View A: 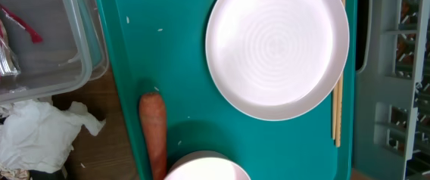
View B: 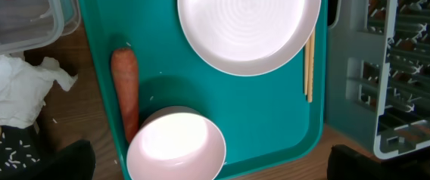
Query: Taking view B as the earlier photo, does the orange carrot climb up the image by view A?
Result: no
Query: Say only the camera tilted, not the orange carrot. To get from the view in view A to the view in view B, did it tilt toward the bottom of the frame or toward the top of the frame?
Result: toward the bottom of the frame
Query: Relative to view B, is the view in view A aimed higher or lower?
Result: higher
